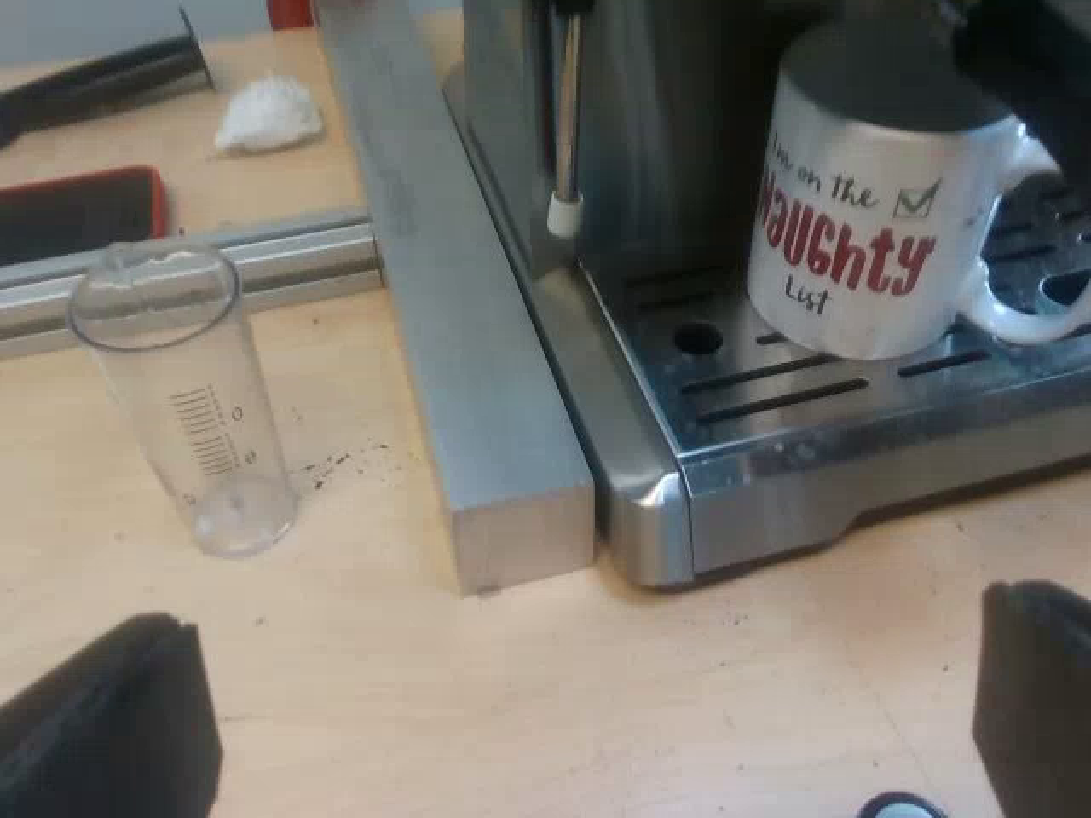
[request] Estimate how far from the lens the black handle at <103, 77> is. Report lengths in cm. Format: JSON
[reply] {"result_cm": 61.2}
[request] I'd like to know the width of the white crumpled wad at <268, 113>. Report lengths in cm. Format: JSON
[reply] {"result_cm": 5.5}
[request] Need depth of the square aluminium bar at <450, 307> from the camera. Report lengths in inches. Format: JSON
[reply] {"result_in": 16.4}
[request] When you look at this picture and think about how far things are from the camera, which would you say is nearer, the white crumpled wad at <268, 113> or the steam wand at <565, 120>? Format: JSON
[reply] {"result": "steam wand"}
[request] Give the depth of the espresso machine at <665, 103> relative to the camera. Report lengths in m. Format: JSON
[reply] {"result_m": 0.380}
